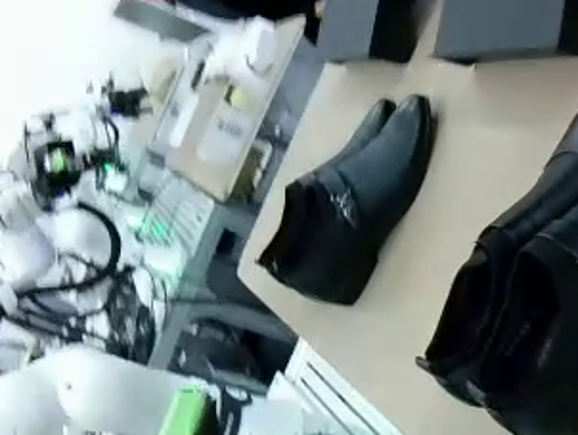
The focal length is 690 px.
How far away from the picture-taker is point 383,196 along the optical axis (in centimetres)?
78.2

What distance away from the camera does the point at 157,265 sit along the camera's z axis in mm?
2229

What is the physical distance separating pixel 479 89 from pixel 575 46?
0.194 m

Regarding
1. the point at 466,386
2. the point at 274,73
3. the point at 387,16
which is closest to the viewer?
the point at 466,386

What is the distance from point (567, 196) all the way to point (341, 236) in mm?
336

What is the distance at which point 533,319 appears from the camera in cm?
42.5

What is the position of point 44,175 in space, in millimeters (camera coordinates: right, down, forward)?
(-404, -68, 1096)

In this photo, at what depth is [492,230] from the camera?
0.481 m

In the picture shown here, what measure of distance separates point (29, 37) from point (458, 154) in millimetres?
4847

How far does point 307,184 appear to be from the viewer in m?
0.836

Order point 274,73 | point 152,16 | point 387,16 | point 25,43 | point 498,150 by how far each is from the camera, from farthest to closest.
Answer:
point 25,43, point 152,16, point 274,73, point 387,16, point 498,150

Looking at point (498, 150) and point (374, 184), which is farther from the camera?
point (374, 184)

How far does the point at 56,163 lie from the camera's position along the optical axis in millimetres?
1101

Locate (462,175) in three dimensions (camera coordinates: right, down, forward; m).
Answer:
(0.183, -0.045, 0.719)

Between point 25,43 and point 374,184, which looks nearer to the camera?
point 374,184

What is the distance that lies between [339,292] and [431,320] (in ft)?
0.511

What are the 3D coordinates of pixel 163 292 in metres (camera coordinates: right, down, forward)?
(-0.393, 0.230, 2.127)

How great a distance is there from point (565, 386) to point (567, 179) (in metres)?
0.165

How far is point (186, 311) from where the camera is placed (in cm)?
211.9

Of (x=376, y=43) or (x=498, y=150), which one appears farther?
(x=376, y=43)

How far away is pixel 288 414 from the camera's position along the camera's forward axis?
108.8 centimetres

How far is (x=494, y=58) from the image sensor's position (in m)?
0.720

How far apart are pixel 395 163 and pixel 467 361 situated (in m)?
0.364
